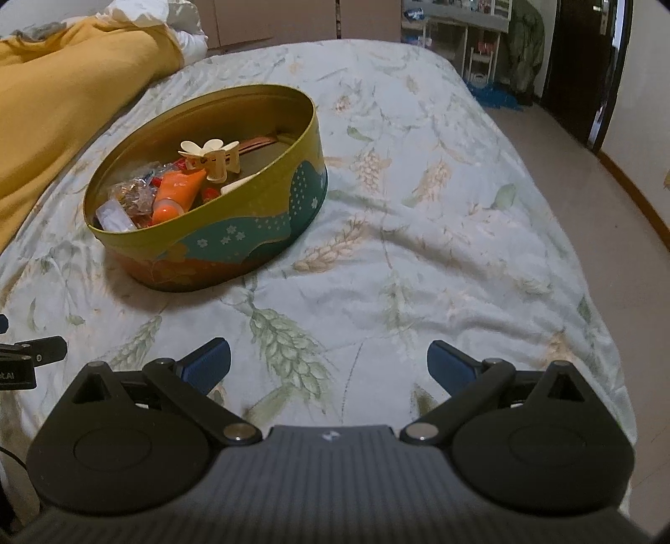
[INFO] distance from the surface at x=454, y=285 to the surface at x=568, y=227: 52.8 in
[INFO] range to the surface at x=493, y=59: 72.0 in
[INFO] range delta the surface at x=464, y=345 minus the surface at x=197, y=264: -1.4 in
